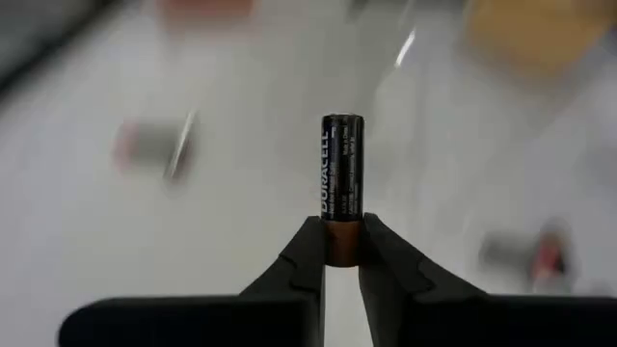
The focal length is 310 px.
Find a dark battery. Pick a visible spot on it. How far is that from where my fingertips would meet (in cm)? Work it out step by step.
Where the fingertips would meet: pixel (339, 231), depth ≈ 11.0 cm
Dark battery: pixel (341, 125), depth ≈ 9.9 cm
Ahead = object depth − fingertip depth = 9.9 − 11.0 = -1.1 cm
Right of the fingertips ≈ 0.0 cm
Down from the fingertips ≈ -3.5 cm
Total distance = √(ahead² + right² + down²) = √((-1.1)² + 0.0² + (-3.5)²) = 3.7 cm
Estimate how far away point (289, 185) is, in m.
0.27
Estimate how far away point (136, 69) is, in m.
0.34
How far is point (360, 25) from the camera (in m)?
0.43
